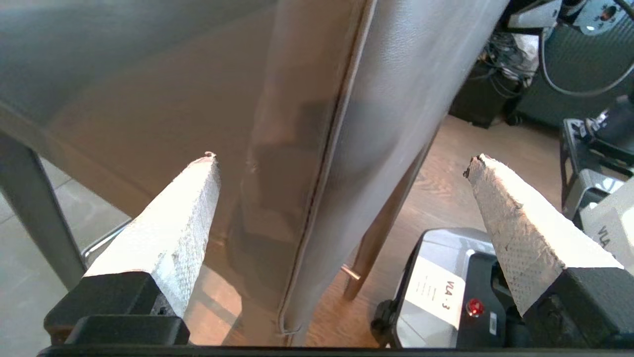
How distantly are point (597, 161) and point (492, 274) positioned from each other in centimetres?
25.0

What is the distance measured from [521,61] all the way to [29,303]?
66.79 inches

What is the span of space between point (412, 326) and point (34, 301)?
73.7cm

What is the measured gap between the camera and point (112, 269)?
0.081 meters

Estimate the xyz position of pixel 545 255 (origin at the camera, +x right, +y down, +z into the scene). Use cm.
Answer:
(6.2, 2.0, 8.7)

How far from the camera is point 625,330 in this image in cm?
6.5

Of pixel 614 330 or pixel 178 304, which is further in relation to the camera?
pixel 178 304

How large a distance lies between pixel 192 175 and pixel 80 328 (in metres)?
0.061

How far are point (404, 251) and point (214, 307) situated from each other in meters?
0.530

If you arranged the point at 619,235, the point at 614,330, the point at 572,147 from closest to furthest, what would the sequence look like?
1. the point at 614,330
2. the point at 619,235
3. the point at 572,147

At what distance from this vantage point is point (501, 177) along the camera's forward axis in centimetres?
11.3

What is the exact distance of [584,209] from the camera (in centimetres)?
40.6

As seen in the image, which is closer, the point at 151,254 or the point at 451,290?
the point at 151,254

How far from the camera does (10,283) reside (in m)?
0.654

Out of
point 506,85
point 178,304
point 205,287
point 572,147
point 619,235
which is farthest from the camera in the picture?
point 506,85

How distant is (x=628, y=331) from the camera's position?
2.54 inches

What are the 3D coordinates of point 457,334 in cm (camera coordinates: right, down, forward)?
(21.3, 23.2, 48.2)

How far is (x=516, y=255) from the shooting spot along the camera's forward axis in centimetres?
9.8

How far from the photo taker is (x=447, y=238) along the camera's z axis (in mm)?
614

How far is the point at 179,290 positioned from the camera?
0.302 ft

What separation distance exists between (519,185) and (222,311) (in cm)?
71.5

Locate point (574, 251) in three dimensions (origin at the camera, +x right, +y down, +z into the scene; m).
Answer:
(0.068, 0.018, 0.083)

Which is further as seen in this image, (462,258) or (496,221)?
(462,258)
